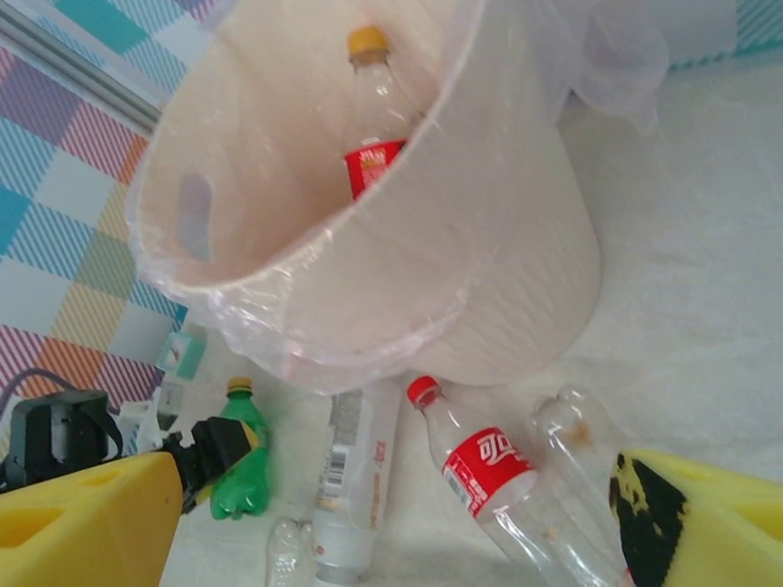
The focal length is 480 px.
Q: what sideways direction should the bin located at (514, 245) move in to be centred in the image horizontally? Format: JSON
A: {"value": "left"}
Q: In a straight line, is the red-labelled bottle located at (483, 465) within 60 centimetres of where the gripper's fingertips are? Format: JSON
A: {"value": true}
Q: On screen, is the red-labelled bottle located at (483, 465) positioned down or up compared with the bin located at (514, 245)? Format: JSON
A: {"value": "down"}
